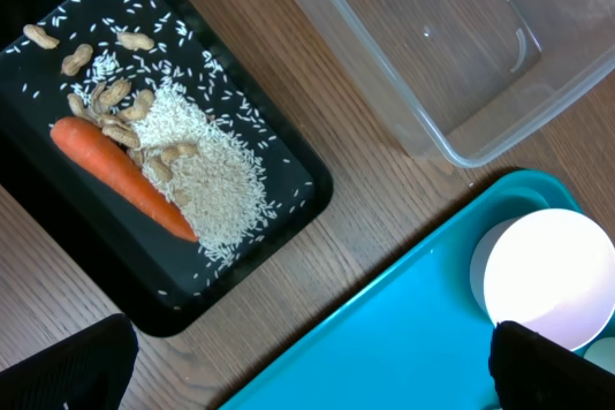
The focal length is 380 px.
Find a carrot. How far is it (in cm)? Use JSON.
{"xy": [89, 149], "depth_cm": 27.9}
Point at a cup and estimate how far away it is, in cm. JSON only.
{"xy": [545, 266], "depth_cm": 33.2}
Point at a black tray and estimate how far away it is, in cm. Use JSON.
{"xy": [76, 218], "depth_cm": 30.2}
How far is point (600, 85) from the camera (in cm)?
34.8
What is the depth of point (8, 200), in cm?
30.0
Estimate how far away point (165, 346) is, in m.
0.320
